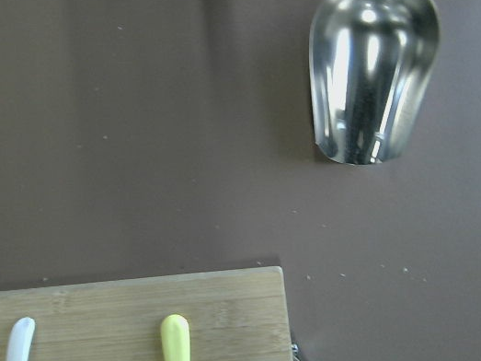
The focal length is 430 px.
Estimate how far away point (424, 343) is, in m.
0.353
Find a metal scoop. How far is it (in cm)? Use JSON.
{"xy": [375, 29], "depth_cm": 33.5}
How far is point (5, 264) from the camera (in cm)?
37.2
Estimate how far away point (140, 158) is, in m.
0.369
